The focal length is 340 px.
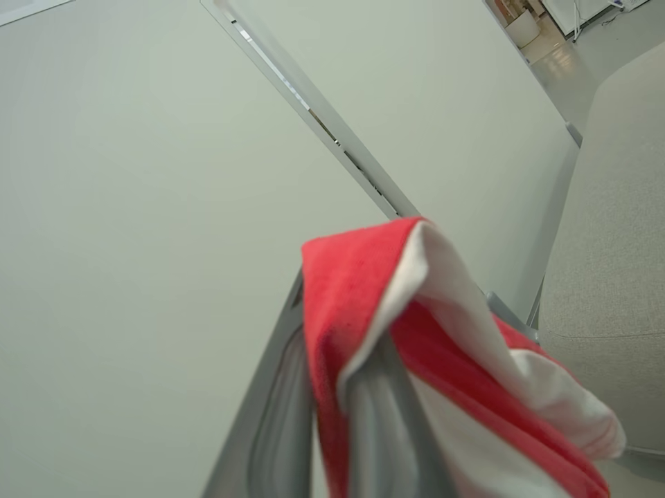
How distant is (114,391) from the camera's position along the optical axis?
431mm

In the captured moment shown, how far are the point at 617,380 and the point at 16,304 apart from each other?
2.596ft

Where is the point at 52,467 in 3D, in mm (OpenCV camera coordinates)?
(-338, 266, 380)

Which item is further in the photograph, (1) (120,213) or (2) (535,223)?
(2) (535,223)

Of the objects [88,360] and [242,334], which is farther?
[242,334]

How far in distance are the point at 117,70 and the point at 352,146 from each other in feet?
1.52

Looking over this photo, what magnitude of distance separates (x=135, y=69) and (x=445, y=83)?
79.8 cm

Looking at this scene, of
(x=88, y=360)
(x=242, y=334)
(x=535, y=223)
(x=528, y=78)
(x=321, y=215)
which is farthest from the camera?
(x=528, y=78)

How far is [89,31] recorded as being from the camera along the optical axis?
1.659 ft

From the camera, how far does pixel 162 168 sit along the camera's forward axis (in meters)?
0.53

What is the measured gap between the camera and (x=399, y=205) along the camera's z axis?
789mm

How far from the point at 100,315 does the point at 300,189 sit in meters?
0.39

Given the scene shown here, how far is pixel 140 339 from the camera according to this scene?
1.510 feet

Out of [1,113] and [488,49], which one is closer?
[1,113]

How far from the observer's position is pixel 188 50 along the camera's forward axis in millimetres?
591

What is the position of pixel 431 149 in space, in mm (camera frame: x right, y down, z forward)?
(256, -258, 865)

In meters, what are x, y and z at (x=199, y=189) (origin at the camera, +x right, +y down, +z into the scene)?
(-0.223, -0.100, 0.549)

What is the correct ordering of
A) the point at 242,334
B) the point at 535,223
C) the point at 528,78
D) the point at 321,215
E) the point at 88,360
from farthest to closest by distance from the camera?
the point at 528,78
the point at 535,223
the point at 321,215
the point at 242,334
the point at 88,360

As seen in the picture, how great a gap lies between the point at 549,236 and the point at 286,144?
2.882 feet

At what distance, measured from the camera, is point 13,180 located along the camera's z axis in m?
0.42

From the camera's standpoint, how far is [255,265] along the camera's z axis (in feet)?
1.88

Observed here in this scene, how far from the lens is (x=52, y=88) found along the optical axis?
18.25 inches

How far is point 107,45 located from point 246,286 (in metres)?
0.47
